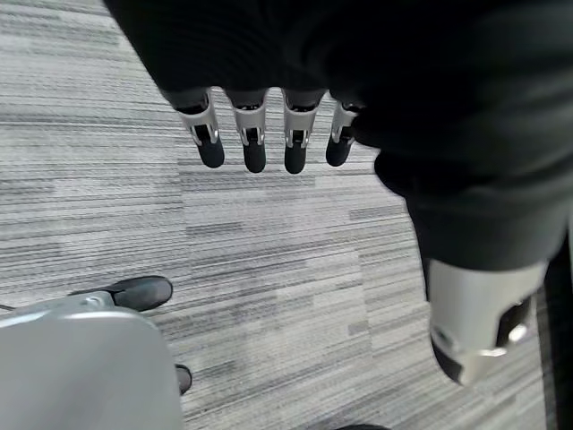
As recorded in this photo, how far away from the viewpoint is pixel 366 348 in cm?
79.7

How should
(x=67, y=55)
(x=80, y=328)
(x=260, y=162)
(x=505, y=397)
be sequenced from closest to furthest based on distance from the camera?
(x=80, y=328) → (x=260, y=162) → (x=67, y=55) → (x=505, y=397)

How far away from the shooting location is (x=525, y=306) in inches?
2.65

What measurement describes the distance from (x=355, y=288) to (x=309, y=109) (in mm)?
702

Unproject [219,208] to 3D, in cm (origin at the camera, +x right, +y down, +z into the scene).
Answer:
(-16.7, -5.3, 64.1)

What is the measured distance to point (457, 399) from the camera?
3.109 ft

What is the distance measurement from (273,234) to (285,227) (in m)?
0.035

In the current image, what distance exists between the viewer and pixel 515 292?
0.216 feet

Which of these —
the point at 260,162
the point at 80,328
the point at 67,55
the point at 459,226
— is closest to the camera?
the point at 459,226

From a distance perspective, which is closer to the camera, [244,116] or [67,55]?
[244,116]

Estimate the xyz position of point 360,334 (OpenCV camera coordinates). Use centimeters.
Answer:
(19.1, 29.0, 78.9)

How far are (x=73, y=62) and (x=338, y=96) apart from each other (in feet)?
2.322

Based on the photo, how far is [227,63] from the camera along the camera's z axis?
0.252 ft

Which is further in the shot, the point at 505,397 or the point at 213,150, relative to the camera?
the point at 505,397

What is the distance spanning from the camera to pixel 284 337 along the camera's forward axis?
0.695 m

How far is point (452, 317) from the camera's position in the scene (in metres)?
0.076

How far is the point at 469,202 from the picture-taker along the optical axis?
0.199ft

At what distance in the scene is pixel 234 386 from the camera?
0.642m

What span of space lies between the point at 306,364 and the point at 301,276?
0.224m

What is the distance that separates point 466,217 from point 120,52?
2.427 feet

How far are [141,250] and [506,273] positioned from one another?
628mm

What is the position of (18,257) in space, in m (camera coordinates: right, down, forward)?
(-0.494, 0.047, 0.504)

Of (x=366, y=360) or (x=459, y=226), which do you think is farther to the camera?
(x=366, y=360)
